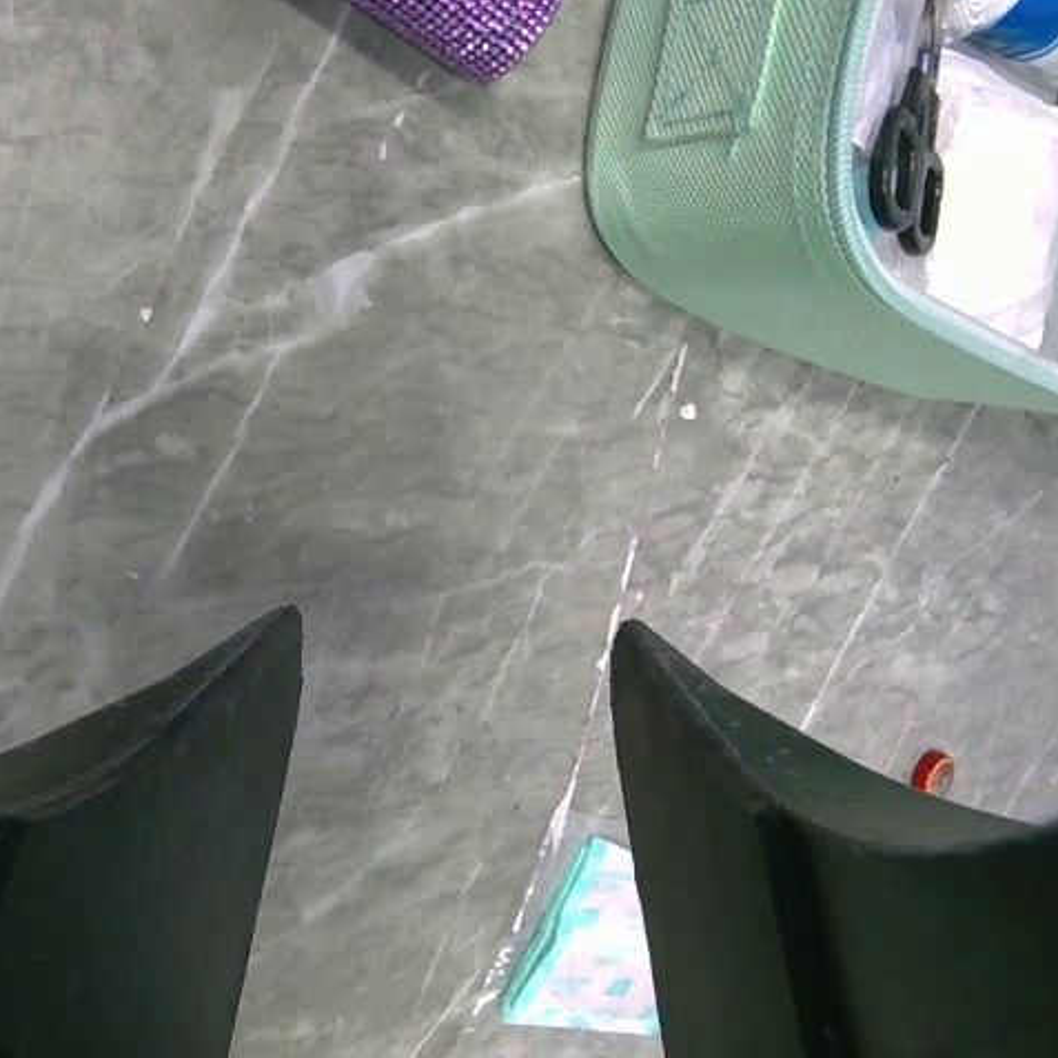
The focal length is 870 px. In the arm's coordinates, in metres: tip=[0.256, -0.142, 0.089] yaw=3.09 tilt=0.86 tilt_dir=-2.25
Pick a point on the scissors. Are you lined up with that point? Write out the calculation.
Scissors: pixel (908, 171)
Spot straight below the gripper: (285, 541)
Offset right in the image ≈ 0.178 m
Offset up in the image ≈ 0.098 m
Image right, in the arm's axes = (cos(yaw), sin(yaw)) = (cos(3.09), sin(3.09)) = (-0.999, 0.052)
Image up, in the arm's axes = (-sin(yaw), cos(yaw)) = (-0.052, -0.999)
Move = offset right × image right + offset up × image up = 0.178 × (-0.999, 0.052) + 0.098 × (-0.052, -0.999) = (-0.183, -0.089) m
New position = tip + move = (0.256, -0.142) + (-0.183, -0.089) = (0.073, -0.231) m
Length of the move = √((-0.183)² + (-0.089)²) = 0.203 m
Lined up (within 0.02 m)? 0.203 ≥ 0.02, so no
